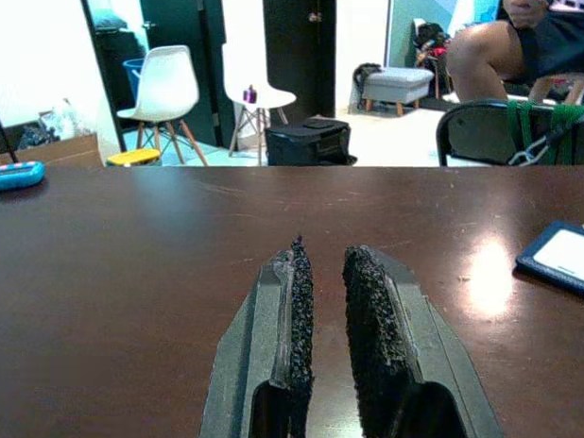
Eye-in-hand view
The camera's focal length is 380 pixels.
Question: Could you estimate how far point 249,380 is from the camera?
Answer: 6.7 cm

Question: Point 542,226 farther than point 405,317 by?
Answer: 29.8 cm

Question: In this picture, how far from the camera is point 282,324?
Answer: 7.7 cm

